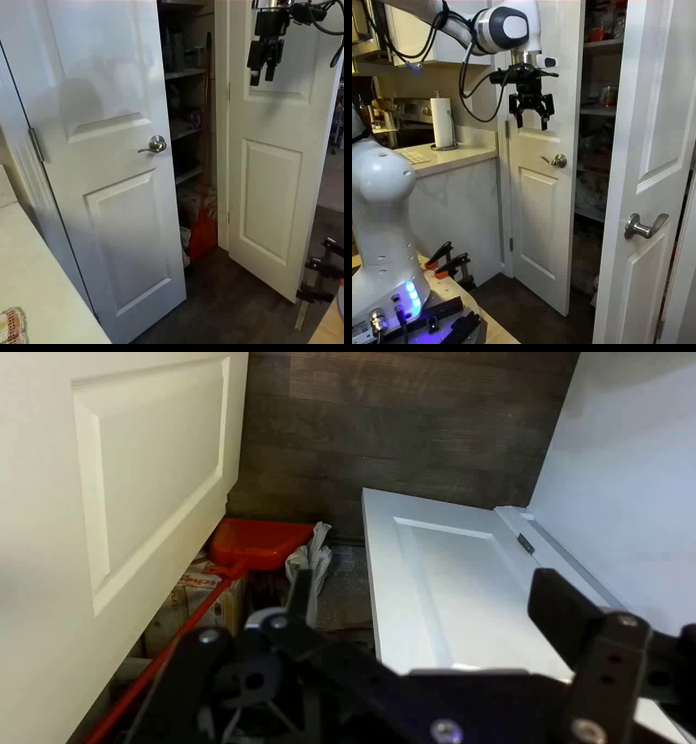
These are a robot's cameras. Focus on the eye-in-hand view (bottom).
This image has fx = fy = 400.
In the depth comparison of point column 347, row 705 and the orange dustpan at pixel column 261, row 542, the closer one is point column 347, row 705.
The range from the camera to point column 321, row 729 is 10 cm.
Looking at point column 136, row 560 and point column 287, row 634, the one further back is point column 136, row 560.
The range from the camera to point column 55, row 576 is 41 cm.
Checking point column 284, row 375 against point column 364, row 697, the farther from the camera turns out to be point column 284, row 375.
